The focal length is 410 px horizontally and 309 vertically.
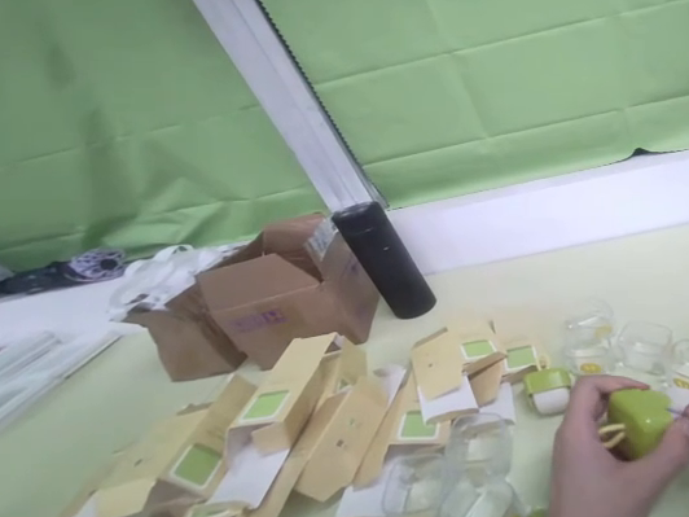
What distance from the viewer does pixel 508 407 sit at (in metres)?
0.431

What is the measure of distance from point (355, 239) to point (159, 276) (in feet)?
1.071

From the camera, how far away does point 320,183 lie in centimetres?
75.7

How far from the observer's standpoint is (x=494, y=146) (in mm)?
638

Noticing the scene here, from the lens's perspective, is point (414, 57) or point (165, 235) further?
point (165, 235)

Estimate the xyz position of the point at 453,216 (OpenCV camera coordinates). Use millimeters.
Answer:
(169, -85, 688)

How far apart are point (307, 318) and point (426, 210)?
0.269m

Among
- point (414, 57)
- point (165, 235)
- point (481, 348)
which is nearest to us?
point (481, 348)

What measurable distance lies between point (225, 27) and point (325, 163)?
11.36 inches

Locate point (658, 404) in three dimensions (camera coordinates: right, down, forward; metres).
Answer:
(0.186, 0.125, 0.241)

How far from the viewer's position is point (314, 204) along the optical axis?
0.896 meters

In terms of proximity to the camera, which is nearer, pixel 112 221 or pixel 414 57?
pixel 414 57

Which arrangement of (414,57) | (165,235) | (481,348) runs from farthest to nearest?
(165,235)
(414,57)
(481,348)

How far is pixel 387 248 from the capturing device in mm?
581

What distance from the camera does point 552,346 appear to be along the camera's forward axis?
0.437 meters

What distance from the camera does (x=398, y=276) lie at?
60.5 centimetres

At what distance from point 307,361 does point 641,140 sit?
62.5 cm

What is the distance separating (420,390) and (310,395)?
118 millimetres

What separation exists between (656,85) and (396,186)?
0.501 m

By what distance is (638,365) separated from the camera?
0.379m

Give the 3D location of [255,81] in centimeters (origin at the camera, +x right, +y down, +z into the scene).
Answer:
(-14.1, -35.2, 66.1)

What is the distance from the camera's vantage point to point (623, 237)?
57.1cm
